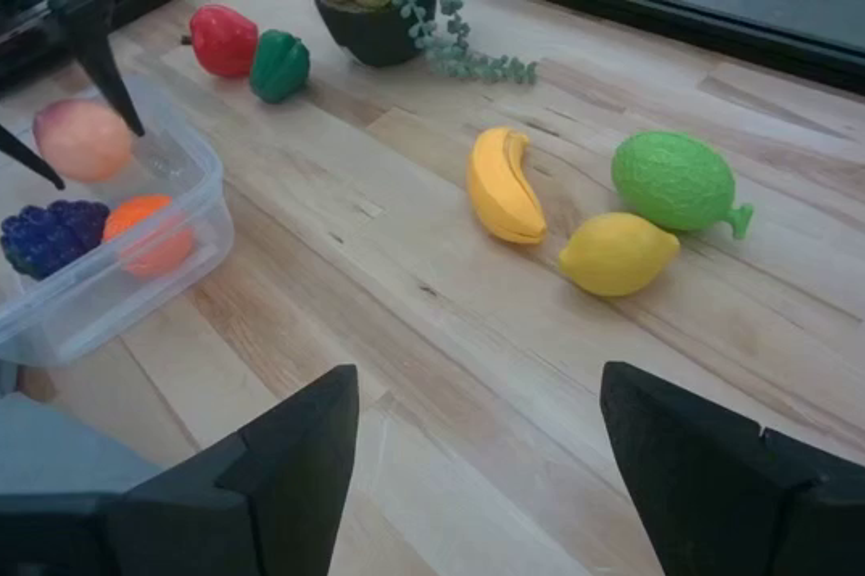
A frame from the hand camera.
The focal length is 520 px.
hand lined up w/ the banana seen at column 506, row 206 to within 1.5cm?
No
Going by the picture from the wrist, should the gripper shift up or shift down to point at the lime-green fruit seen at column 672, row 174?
Up
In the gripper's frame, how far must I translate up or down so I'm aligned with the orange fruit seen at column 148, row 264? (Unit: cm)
3.3cm down
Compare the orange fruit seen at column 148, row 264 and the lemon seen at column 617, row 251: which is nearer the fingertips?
The lemon
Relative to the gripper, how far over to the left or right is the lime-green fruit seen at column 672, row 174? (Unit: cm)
11.7cm right
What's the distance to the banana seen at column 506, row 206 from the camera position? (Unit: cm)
29.8cm
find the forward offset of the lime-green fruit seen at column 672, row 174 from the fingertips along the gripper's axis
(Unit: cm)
18.7cm
